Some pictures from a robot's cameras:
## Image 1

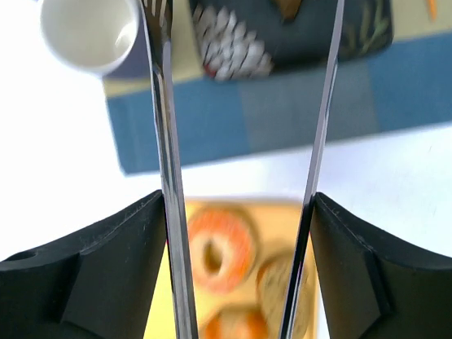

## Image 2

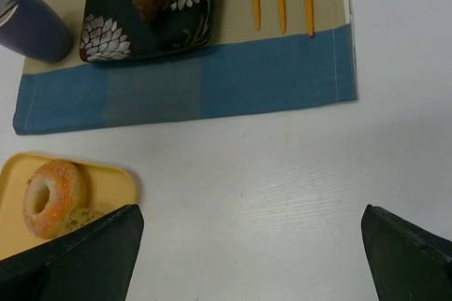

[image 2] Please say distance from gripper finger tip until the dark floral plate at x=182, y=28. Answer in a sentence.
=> The gap from the gripper tips to the dark floral plate at x=182, y=28 is around 0.378 m.
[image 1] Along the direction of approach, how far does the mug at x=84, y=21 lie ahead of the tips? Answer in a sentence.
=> Counting only the direction the gripper points, the mug at x=84, y=21 is ahead of the jaw tips by 0.183 m.
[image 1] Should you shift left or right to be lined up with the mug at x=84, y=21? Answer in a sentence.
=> Relative to the gripper, the mug at x=84, y=21 is on the left.
